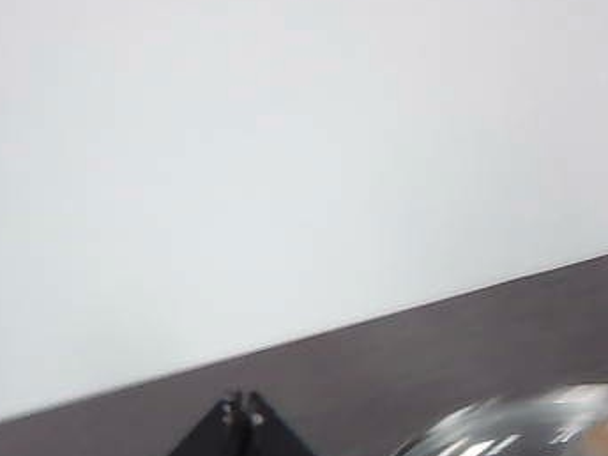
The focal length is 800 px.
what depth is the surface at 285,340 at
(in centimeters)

87.3 cm.

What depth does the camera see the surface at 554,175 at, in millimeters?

908 mm.

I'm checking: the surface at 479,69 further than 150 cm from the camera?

Nope.

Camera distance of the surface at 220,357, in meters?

0.854 m.

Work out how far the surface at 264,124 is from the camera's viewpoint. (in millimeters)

791 mm.

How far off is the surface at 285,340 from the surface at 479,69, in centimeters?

34.7 cm.

